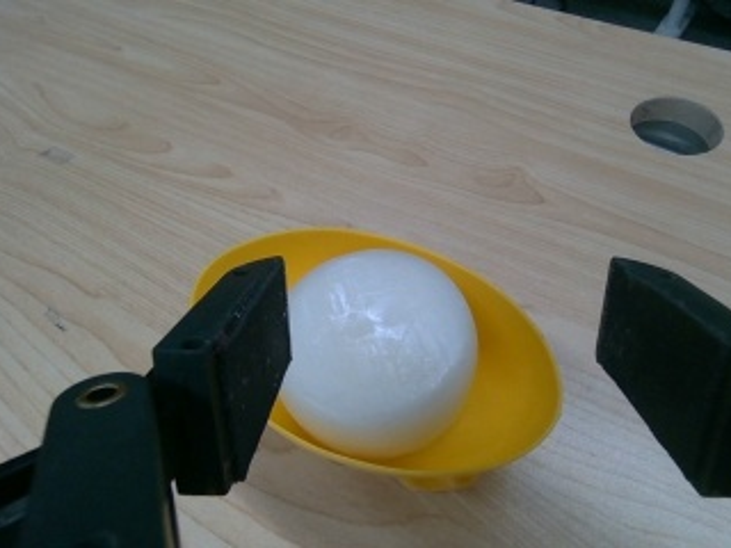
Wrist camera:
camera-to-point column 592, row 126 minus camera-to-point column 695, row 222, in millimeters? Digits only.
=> 46
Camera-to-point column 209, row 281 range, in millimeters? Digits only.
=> 183
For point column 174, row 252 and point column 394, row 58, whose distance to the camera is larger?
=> point column 394, row 58
